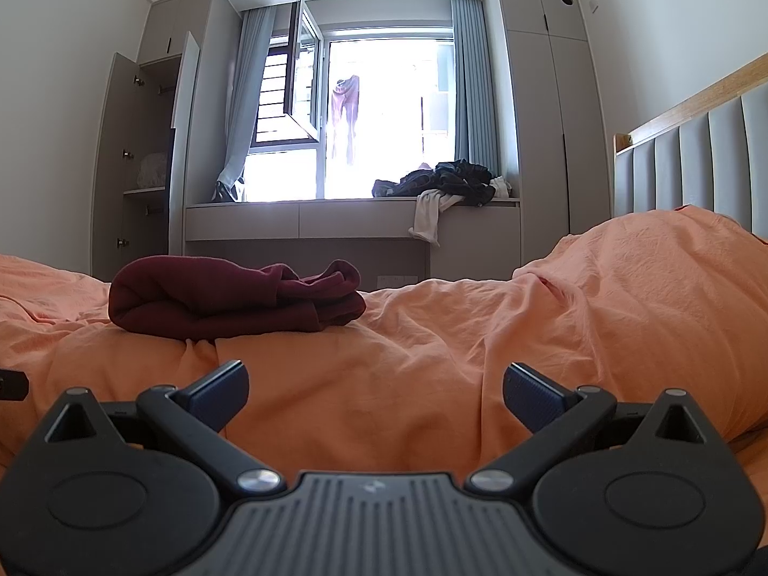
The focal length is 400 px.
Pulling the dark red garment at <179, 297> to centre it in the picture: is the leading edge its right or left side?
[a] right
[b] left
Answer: a
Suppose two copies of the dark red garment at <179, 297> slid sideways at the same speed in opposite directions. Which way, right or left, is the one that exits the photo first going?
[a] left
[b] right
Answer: a
